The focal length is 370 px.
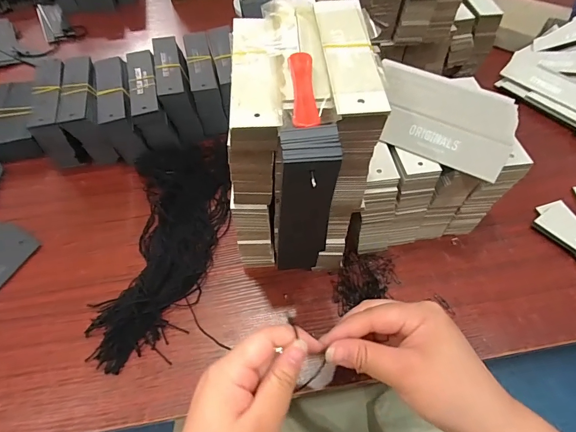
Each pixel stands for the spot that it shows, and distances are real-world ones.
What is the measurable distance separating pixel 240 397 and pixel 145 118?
338 millimetres

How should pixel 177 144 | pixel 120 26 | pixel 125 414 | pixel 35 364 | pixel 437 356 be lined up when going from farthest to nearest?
pixel 120 26 → pixel 177 144 → pixel 35 364 → pixel 125 414 → pixel 437 356

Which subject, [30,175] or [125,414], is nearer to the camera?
[125,414]

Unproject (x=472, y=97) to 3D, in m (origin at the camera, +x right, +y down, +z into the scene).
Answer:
(0.170, -0.110, 0.341)

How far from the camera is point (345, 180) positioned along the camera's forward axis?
10.91 inches

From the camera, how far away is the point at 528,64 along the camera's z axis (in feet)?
1.78

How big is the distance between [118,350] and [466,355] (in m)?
0.29

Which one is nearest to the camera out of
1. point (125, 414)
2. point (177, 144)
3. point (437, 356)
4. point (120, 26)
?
point (437, 356)

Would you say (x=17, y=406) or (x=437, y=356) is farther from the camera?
(x=17, y=406)

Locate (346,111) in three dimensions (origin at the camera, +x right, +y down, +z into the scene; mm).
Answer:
(35, -62, 218)

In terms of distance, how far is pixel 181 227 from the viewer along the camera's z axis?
409 millimetres

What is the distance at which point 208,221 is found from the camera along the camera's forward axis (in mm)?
422

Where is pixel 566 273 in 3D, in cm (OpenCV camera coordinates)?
(29.0, 5.9, 38.6)

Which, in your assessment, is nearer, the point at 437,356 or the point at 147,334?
the point at 437,356

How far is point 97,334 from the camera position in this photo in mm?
361

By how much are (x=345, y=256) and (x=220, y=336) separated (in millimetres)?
152

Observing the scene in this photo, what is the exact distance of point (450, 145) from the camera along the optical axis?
0.32 m

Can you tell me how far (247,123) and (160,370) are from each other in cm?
24.5

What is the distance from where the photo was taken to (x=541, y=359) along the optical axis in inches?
36.70

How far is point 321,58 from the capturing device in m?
0.25

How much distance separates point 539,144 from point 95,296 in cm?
56.8

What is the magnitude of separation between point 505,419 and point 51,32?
825 mm

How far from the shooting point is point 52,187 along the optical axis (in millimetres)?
478
